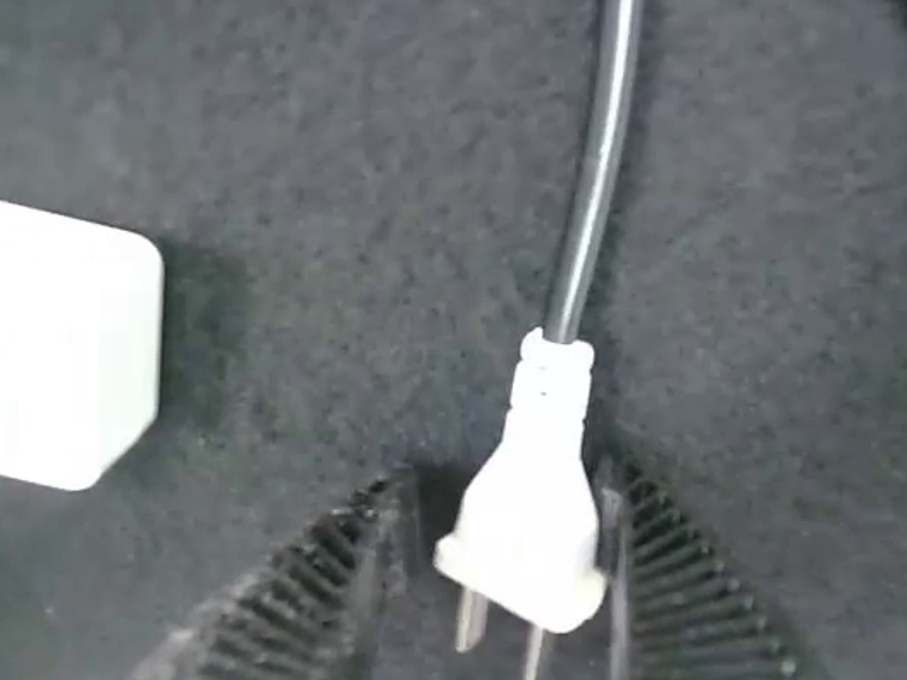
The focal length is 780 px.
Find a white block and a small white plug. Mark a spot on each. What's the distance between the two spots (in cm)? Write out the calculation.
White block: pixel (47, 300), depth ≈ 9.1 cm
Small white plug: pixel (517, 550), depth ≈ 10.7 cm
Difference across the image ≈ 6.4 cm
Depth difference = 10.7 - 9.1 = 1.6 cm
Distance = √(difference across the image² + depth difference²) = √(6.4² + 1.6²) = 6.6 cm
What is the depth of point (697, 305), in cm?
10.4
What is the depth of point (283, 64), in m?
0.092
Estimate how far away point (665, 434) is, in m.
0.114
